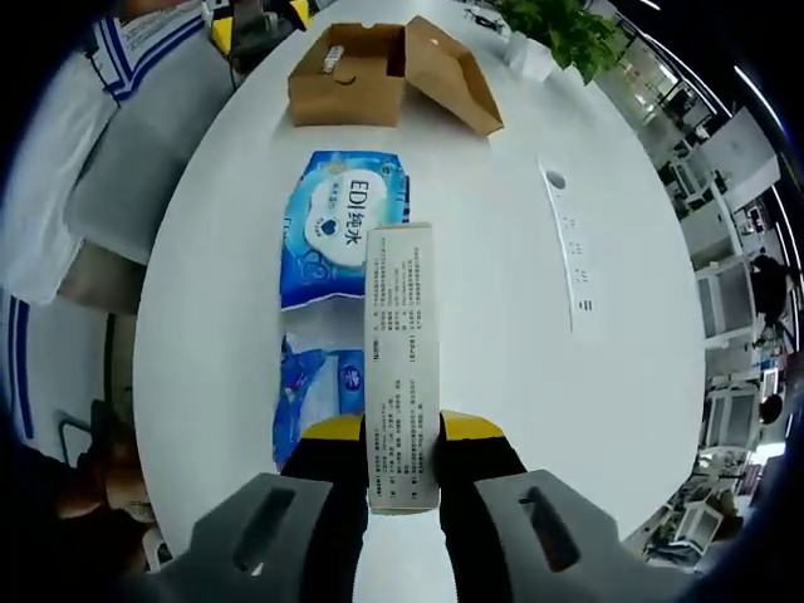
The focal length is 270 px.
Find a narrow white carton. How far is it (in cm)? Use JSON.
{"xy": [401, 364], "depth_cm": 9.2}
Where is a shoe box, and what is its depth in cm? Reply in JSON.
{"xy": [377, 76], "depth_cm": 24.3}
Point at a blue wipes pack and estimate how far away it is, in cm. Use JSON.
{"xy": [336, 245], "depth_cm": 23.1}
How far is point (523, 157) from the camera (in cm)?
35.7
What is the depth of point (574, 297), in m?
0.30
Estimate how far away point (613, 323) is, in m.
0.30
